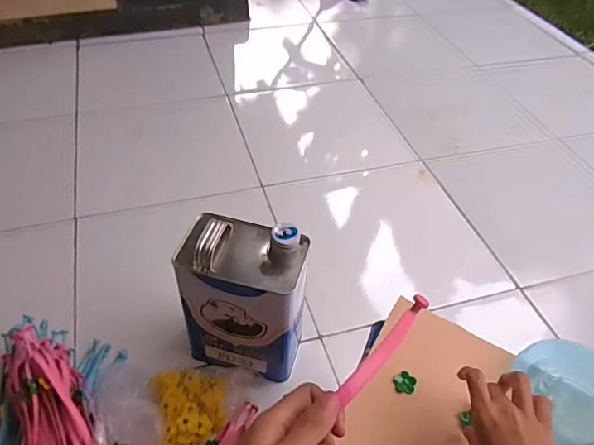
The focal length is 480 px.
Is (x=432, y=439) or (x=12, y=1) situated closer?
(x=432, y=439)

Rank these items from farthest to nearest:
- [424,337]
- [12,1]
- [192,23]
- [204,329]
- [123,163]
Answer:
[192,23] > [12,1] > [123,163] > [204,329] > [424,337]

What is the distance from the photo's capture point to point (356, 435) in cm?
47.8

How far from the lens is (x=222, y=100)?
1.293 meters

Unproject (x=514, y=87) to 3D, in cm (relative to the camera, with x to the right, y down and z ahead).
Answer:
(66.2, -41.2, 148.1)

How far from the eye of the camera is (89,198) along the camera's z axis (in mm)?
1013

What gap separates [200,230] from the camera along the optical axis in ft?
2.144

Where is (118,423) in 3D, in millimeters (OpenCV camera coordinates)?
(-240, 270, 642)

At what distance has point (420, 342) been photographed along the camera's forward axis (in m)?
0.534

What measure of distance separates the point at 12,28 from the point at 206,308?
1.195 meters

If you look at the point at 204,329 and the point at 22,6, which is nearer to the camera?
the point at 204,329

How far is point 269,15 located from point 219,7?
0.201 m

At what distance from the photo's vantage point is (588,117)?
1.366 meters

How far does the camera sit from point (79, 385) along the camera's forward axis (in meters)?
0.654

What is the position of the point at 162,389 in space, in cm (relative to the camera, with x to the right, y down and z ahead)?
(-19.5, 24.3, 69.5)

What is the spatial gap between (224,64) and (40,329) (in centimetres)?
113.3

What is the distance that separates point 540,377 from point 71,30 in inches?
59.31

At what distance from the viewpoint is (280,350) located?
2.342 feet

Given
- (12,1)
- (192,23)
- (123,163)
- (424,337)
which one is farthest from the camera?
(192,23)

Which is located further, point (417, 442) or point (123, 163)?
point (123, 163)

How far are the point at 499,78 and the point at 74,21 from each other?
1307mm

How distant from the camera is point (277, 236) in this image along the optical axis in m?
0.616

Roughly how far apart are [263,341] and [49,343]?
29.9 cm
